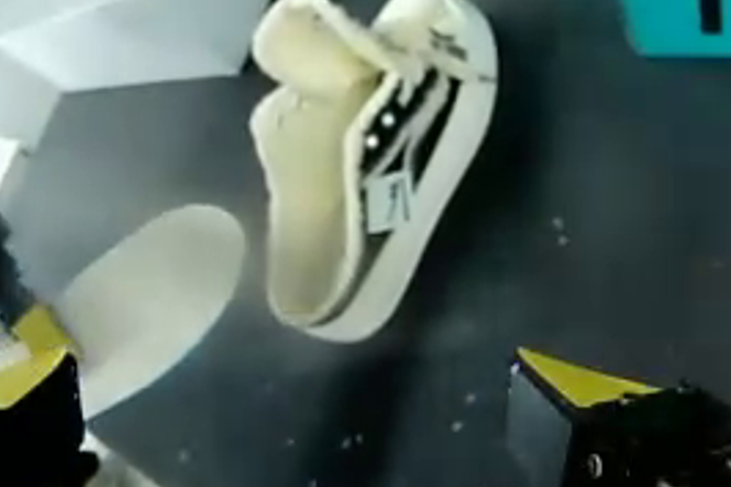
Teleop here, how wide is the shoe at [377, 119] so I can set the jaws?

13.5cm

